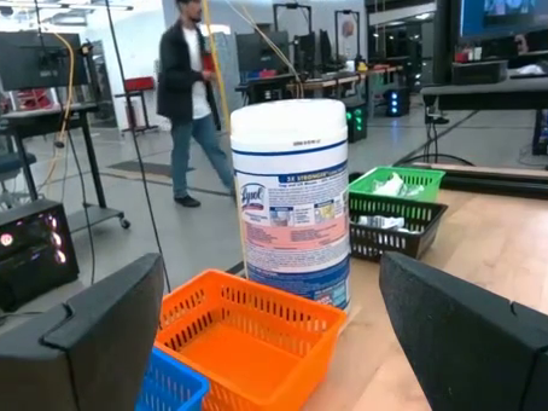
How far left/right must the TCP travel to sit in line with the blue bin at (175, 387)?
=> left by 0.051 metres
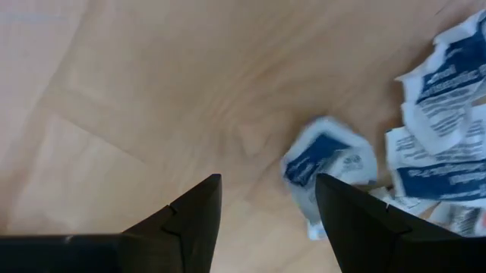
How far left/right must the TCP travel to sit in line with the small white packet at (443, 177)?
=> right by 0.078 metres
